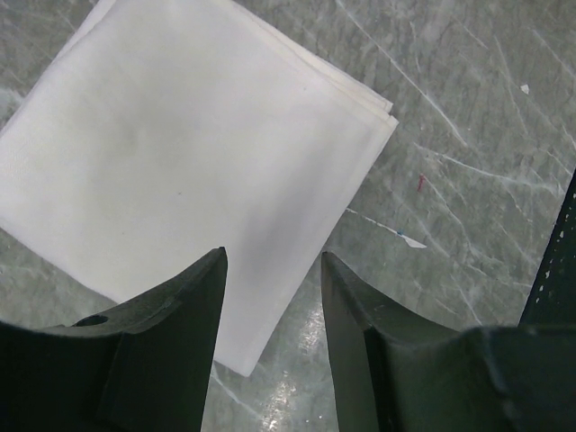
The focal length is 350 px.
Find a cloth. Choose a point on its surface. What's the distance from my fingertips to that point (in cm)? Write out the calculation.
Where the fingertips would meet: at (272, 260), depth ≈ 14.9 cm
Cloth: at (183, 132), depth ≈ 27.7 cm
Ahead = object depth - fingertip depth = 27.7 - 14.9 = 12.8 cm
Right of the fingertips ≈ -7.6 cm
Down from the fingertips ≈ -8.5 cm
Total distance = √(ahead² + right² + down²) = √(12.8² + (-7.6)² + (-8.5)²) = 17.1 cm
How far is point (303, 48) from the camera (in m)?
0.29
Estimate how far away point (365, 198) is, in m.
0.29
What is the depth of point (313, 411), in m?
0.27
